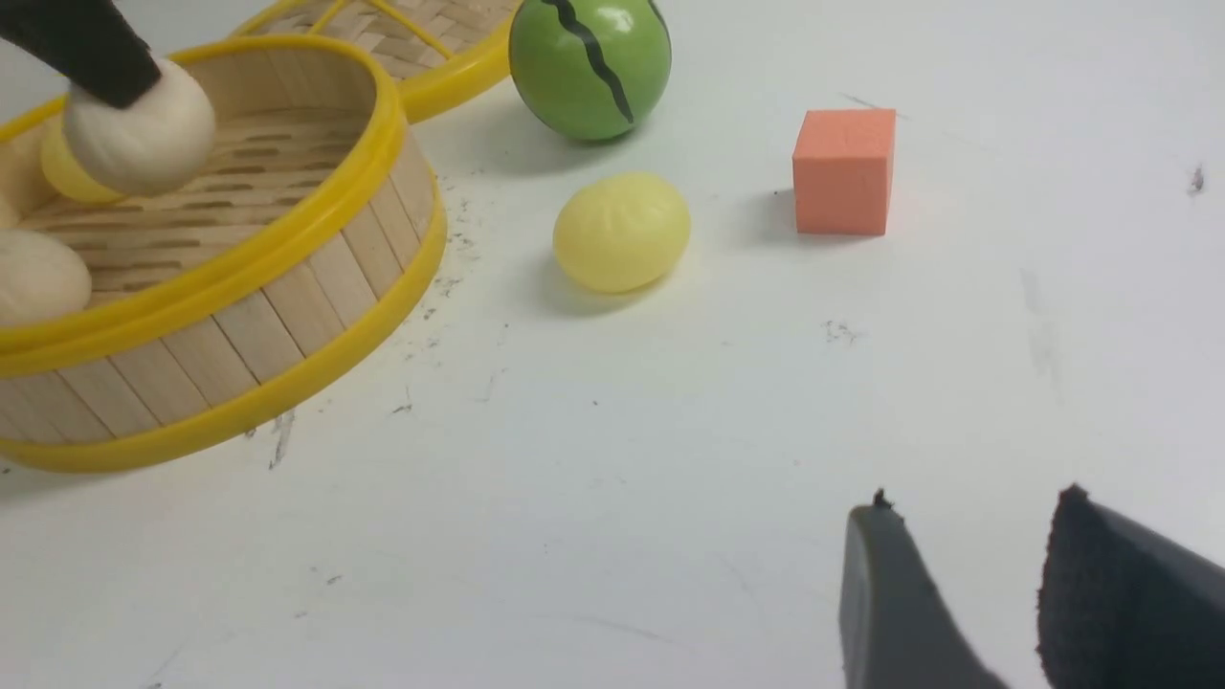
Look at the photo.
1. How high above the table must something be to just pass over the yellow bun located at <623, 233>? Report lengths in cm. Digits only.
3.7
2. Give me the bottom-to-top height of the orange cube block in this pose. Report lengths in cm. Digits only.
3.9
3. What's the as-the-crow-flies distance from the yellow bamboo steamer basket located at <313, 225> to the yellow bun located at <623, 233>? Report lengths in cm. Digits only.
10.8
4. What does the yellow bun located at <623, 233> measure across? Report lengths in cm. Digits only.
5.2
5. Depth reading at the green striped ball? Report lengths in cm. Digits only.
36.5
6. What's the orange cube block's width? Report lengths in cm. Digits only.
3.4
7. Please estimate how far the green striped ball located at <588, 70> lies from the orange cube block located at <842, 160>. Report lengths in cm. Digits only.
12.4
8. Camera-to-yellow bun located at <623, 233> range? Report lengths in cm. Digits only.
30.9
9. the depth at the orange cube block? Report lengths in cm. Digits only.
29.9
